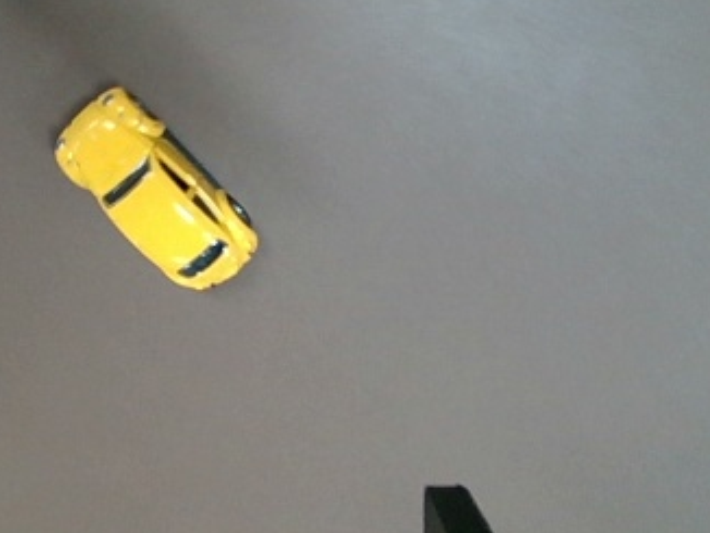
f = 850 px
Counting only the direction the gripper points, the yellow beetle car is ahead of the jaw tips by 20 cm.
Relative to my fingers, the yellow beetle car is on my left.
